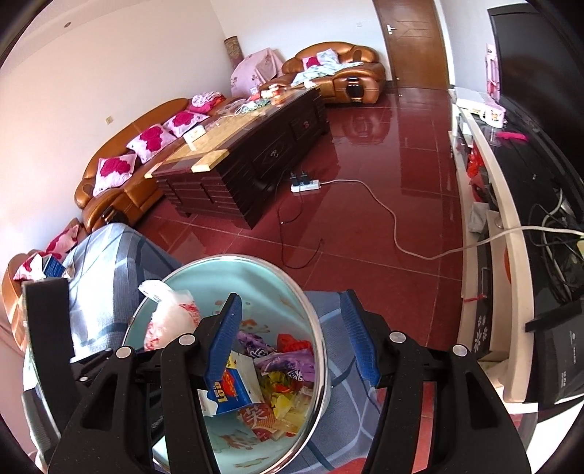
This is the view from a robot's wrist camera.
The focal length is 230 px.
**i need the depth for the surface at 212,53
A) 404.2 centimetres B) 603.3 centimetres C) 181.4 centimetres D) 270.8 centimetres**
D) 270.8 centimetres

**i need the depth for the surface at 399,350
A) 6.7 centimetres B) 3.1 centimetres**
A) 6.7 centimetres

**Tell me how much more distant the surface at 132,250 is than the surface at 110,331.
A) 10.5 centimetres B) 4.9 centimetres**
A) 10.5 centimetres

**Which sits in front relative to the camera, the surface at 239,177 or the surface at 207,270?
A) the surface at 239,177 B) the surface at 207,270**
B) the surface at 207,270

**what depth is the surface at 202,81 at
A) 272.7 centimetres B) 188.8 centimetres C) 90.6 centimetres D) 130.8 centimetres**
A) 272.7 centimetres

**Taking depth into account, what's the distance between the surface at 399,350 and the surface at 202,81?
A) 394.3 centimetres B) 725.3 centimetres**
A) 394.3 centimetres

